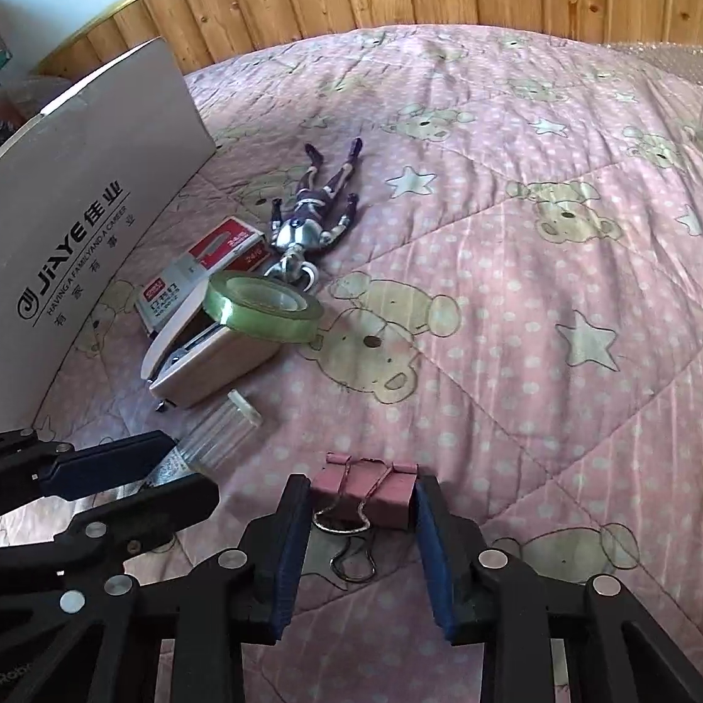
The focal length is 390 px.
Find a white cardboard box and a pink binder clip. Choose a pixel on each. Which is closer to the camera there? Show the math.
White cardboard box: at (80, 231), depth ≈ 17.5 cm
Pink binder clip: at (370, 492), depth ≈ 11.2 cm
Compare the depths: 11.2 < 17.5
Closer: pink binder clip
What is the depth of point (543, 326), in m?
0.14
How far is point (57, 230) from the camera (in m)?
0.16
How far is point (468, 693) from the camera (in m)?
0.09
